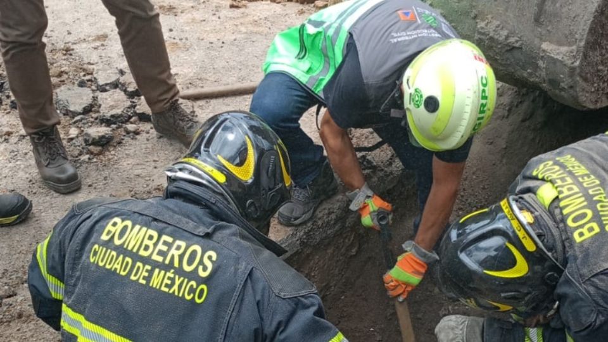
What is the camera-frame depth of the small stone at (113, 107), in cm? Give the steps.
Edge pixels: (99, 107), (134, 107)
Actual size parallel to the image plane ≈ 23.9 cm
Apparent size = 134 - 99 = 35 px
Focal length ≈ 640 px
Depth = focal length · actual size / apparent size = 640 · 23.9 / 35 = 437.0 cm
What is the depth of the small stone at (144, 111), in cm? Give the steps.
Edge pixels: (138, 100), (149, 121)
Actual size parallel to the image plane ≈ 16.0 cm
Apparent size = √((149 - 138)² + (121 - 100)²) = 24 px
Depth = focal length · actual size / apparent size = 640 · 16.0 / 24 = 426.7 cm
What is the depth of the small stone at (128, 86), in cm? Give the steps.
Edge pixels: (126, 72), (139, 96)
Actual size parallel to the image plane ≈ 19.1 cm
Apparent size = √((139 - 126)² + (96 - 72)²) = 27 px
Depth = focal length · actual size / apparent size = 640 · 19.1 / 27 = 452.7 cm
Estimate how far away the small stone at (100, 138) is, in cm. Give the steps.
Edge pixels: (83, 136), (114, 136)
Actual size parallel to the image plane ≈ 19.6 cm
Apparent size = 114 - 83 = 31 px
Depth = focal length · actual size / apparent size = 640 · 19.6 / 31 = 404.6 cm
